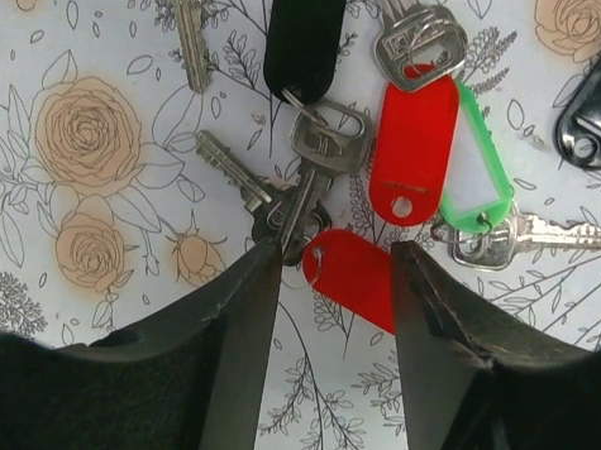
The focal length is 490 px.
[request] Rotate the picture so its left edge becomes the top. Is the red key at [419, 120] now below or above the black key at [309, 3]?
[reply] Below.
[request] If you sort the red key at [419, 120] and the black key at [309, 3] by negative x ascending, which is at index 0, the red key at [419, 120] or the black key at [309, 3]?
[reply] The red key.
